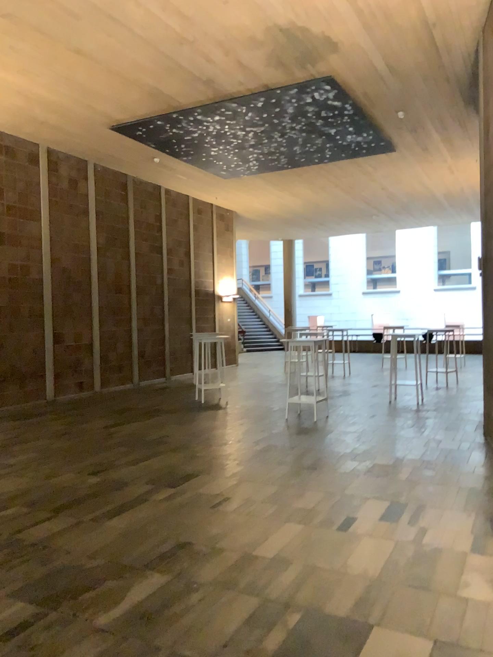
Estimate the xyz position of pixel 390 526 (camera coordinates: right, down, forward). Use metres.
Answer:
(1.02, 1.43, 3.91)

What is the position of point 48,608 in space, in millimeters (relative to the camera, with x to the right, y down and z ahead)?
(-1051, 1490, 2887)

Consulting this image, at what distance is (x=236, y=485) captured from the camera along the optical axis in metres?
4.86

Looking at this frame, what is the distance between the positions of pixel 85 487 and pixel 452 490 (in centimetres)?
315

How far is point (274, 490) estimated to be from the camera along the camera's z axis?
4.71 m

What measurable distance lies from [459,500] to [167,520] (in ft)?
7.58

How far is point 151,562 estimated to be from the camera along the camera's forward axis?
11.2 feet

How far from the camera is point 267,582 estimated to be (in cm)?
313

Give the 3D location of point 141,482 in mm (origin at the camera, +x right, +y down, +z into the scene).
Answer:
(-962, 1411, 4941)

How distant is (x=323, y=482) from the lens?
4855 mm

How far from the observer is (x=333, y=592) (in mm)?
2996

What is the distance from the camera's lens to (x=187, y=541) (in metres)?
3.71

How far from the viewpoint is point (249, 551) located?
354 cm

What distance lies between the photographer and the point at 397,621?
271cm

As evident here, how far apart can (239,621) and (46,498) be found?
95.9 inches
